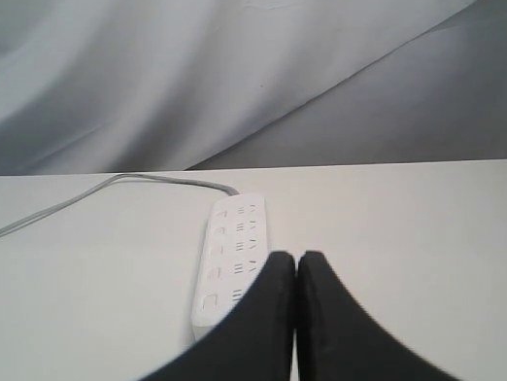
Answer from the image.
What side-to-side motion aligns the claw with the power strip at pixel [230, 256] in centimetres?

left: 6.1 cm

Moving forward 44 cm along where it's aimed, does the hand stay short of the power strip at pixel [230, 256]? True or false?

false

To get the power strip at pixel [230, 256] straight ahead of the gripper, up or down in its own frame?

down

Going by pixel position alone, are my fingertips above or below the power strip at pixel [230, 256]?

below

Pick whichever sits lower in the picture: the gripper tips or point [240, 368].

point [240, 368]

